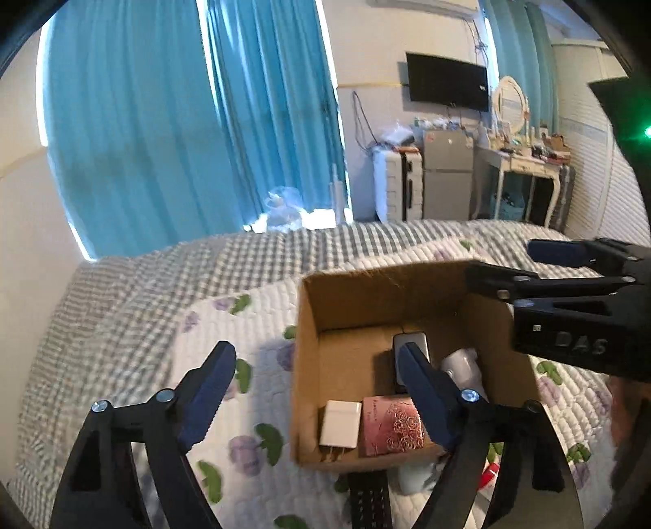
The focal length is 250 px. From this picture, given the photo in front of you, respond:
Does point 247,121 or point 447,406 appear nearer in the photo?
point 447,406

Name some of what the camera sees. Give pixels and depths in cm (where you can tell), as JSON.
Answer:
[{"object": "open cardboard box", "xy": [346, 293], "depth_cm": 27.3}, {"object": "dark phone-like slab", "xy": [411, 340]}, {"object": "white charger", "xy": [341, 424], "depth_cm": 22.4}, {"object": "floral quilt", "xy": [252, 333], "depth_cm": 33.5}, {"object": "pink embossed booklet", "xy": [393, 425], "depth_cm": 21.5}]

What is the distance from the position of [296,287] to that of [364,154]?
5.624ft

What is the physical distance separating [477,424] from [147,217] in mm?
1247

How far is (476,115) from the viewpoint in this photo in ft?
4.578

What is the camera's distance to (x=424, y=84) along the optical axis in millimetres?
1322

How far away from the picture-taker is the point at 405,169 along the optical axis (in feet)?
4.729

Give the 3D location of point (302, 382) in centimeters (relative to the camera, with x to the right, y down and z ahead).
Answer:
(-1.2, 8.7, 19.4)

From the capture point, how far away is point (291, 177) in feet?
6.388

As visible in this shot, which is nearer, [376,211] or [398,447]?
[398,447]

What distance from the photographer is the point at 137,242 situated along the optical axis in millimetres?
892

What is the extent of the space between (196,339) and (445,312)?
351mm

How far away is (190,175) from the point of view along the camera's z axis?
1.207m

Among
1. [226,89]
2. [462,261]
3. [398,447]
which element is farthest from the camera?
[226,89]

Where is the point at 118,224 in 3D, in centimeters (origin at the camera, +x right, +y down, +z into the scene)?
(-81.6, -21.4, 77.5)

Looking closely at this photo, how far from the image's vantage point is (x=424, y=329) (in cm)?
30.7

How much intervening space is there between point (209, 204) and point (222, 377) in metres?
1.563

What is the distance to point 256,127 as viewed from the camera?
167.4cm
